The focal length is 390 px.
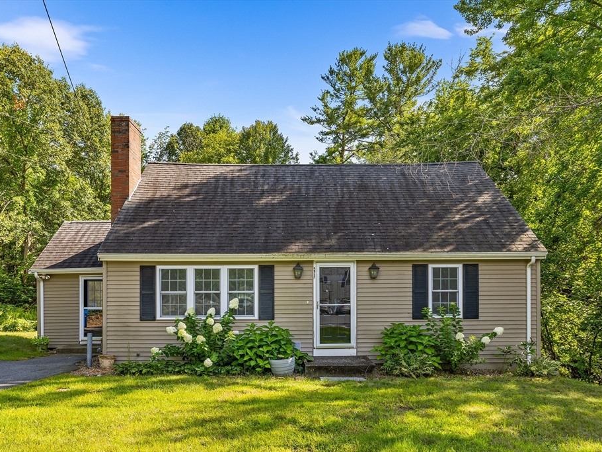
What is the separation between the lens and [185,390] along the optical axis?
675cm

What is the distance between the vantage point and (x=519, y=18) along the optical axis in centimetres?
1207

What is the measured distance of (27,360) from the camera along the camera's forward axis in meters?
9.64

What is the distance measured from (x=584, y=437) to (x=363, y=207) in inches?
248

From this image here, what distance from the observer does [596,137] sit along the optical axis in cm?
881

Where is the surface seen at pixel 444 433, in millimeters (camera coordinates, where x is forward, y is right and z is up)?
(5130, 1869, -2707)

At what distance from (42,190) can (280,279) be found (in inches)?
715

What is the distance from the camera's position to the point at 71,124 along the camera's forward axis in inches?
978

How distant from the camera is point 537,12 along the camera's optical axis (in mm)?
11696

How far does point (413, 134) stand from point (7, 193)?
2032 centimetres

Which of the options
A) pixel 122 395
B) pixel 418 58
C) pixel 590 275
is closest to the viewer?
pixel 122 395

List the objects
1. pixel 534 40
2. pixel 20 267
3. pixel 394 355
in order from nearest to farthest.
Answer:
1. pixel 394 355
2. pixel 534 40
3. pixel 20 267

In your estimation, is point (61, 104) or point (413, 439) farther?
point (61, 104)

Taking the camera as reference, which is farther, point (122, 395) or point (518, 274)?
point (518, 274)

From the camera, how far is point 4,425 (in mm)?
5201

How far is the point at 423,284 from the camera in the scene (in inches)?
349

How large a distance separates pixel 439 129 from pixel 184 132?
27.5m

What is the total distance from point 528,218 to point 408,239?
5.91m

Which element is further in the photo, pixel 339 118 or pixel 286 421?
pixel 339 118

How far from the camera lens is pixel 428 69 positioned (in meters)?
25.6

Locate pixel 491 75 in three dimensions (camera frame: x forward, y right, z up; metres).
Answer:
(17.83, 8.63, 6.81)

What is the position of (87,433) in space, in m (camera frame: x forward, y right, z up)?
(5.02, -2.78, -2.71)

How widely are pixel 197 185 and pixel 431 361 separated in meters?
7.33
